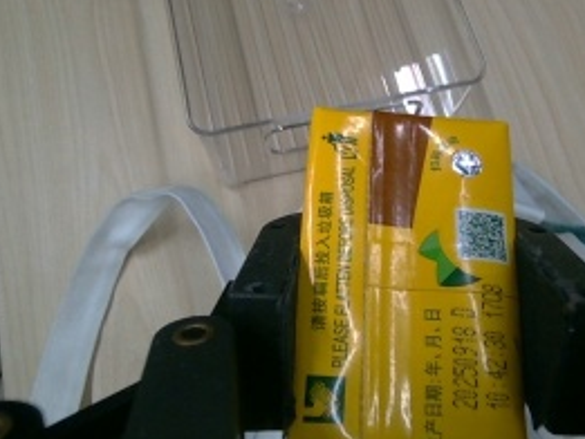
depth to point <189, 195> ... 258 millimetres
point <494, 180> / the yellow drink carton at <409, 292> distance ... 26 millimetres
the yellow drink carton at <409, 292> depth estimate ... 80 millimetres
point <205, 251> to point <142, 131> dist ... 91 millimetres
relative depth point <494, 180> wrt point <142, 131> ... -242 millimetres
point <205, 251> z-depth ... 302 millimetres
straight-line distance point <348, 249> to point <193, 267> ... 228 millimetres
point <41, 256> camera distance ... 305 millimetres
